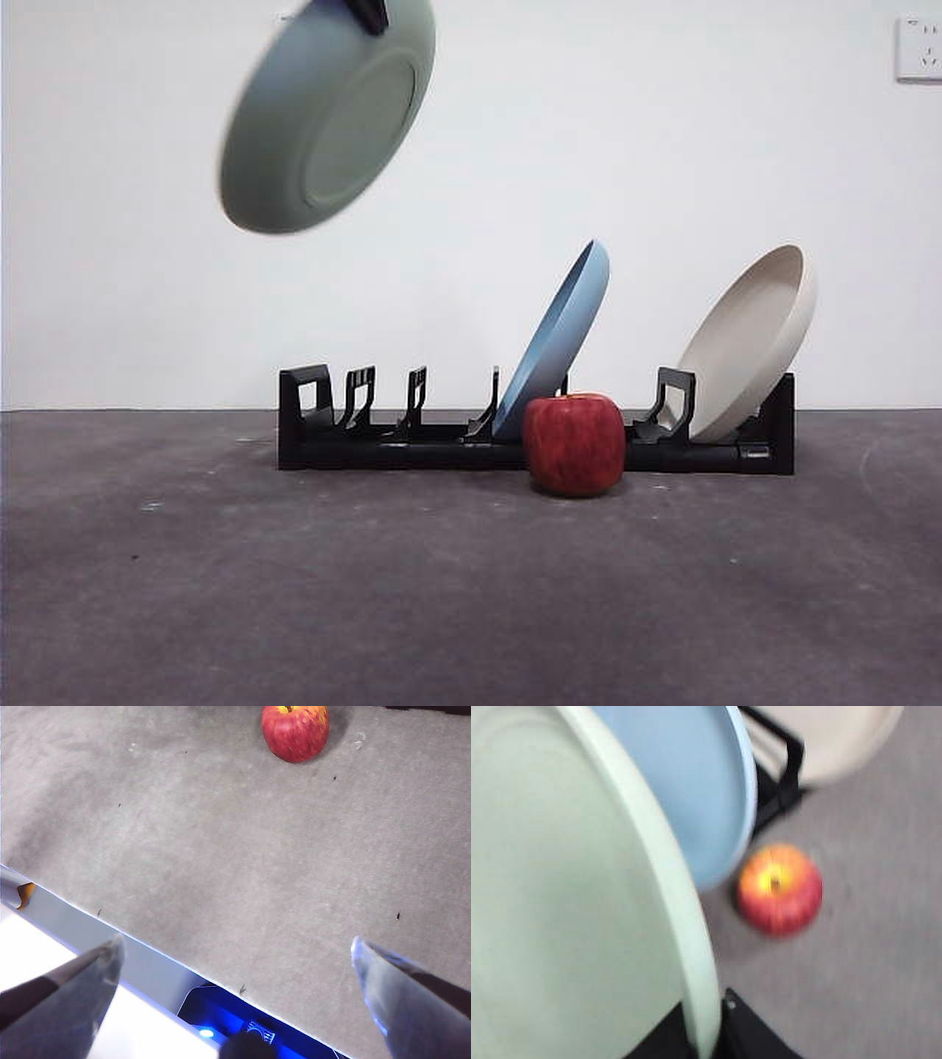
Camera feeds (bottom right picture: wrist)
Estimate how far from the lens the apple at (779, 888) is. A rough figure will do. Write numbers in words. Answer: thirty-eight centimetres
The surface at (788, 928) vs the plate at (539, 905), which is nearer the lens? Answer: the plate at (539, 905)
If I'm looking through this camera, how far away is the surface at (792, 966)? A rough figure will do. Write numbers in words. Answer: forty-two centimetres
